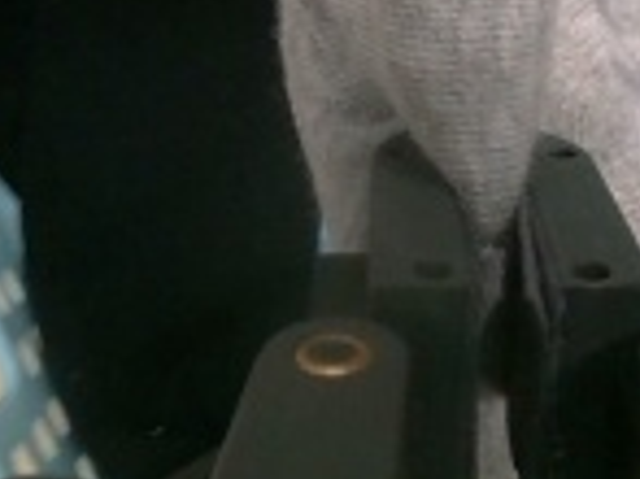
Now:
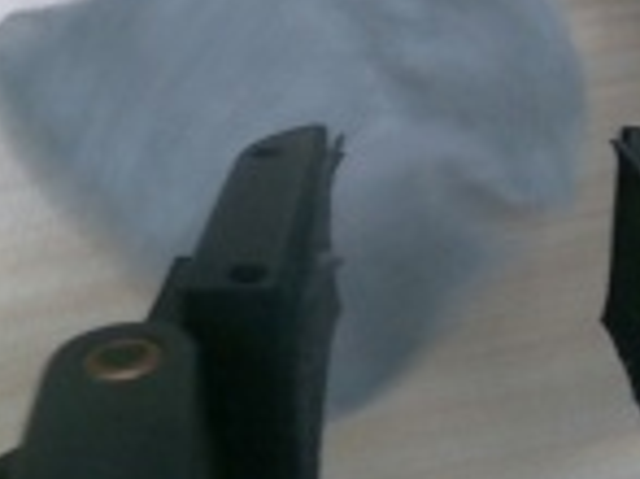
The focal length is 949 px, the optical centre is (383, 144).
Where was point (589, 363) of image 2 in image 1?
out of view
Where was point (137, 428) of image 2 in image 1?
on the gripper
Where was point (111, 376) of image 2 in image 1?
on the gripper
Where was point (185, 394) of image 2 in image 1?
on the gripper
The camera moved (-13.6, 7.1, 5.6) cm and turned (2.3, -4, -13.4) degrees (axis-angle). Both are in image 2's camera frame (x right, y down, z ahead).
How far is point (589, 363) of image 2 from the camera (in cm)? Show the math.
Match in image 1: out of view, so can't triangulate
Depth by eye: about 19.2 cm
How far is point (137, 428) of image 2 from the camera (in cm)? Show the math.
Match in image 1: it moves with the camera, so can't triangulate
Depth by eye: about 6.2 cm
